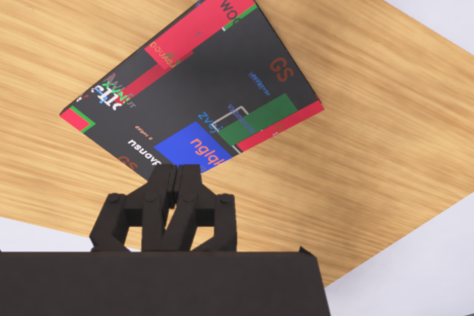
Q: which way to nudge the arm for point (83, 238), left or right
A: left
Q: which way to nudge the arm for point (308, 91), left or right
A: right
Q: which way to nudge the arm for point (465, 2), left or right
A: right
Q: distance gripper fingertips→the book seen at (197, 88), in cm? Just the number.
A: 9.7
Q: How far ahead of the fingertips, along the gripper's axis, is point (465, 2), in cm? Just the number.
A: 10.4
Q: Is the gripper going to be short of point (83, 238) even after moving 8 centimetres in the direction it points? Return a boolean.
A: true
